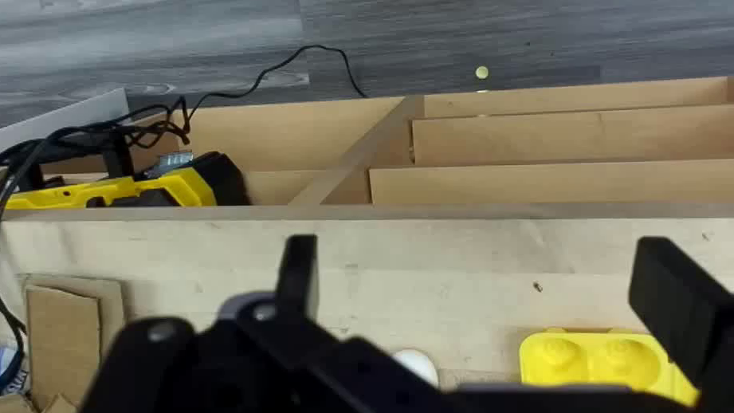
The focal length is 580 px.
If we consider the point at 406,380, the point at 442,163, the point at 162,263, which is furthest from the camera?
the point at 442,163

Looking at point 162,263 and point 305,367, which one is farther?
point 162,263

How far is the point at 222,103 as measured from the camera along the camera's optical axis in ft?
4.978

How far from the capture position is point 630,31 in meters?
1.222

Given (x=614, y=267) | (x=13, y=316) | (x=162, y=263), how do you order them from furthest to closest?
(x=13, y=316)
(x=162, y=263)
(x=614, y=267)

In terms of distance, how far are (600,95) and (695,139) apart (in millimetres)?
206

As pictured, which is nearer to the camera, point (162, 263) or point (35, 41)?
point (162, 263)

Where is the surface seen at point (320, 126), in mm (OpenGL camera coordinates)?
(-105, 182, -1325)

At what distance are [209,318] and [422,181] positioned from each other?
35.1cm

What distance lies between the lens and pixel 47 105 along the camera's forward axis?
65.74 inches

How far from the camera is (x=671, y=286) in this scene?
0.141m

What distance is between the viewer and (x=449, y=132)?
1091 millimetres

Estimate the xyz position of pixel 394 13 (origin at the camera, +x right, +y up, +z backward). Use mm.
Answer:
(62, 442, -1330)

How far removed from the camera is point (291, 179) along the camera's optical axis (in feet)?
2.781

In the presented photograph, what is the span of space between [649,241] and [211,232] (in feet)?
1.374

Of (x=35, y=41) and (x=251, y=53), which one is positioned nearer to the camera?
(x=251, y=53)

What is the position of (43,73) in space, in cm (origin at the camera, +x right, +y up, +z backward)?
(-90.7, 37.3, -163.7)

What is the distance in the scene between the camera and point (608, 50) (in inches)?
49.05

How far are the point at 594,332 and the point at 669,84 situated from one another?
839 mm

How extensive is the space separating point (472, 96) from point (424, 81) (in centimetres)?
19.9

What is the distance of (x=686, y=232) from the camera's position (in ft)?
1.356

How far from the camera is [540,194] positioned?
0.751 meters

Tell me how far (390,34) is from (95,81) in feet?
2.762
